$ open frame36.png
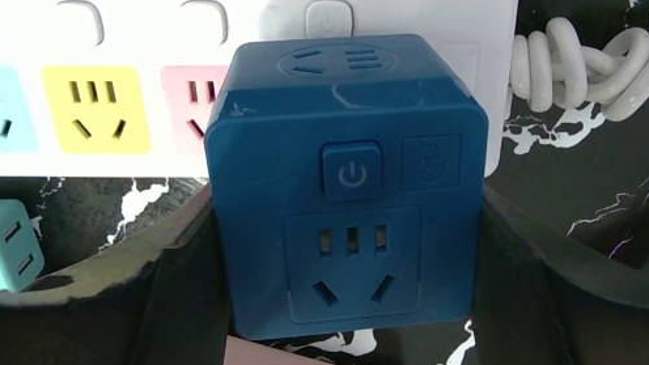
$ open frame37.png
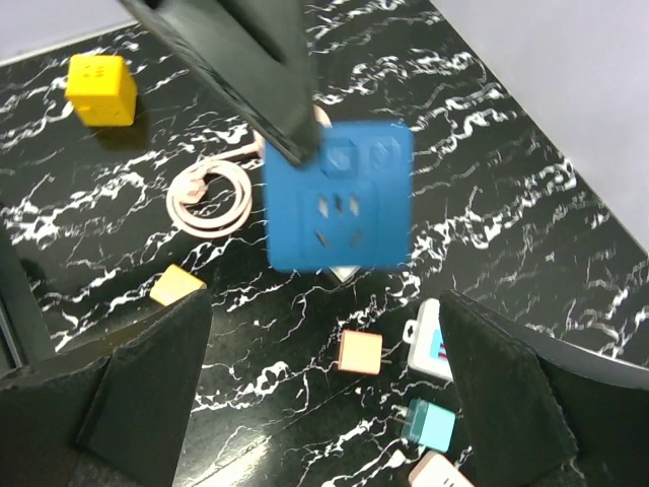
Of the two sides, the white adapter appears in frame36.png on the left.
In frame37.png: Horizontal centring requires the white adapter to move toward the left.
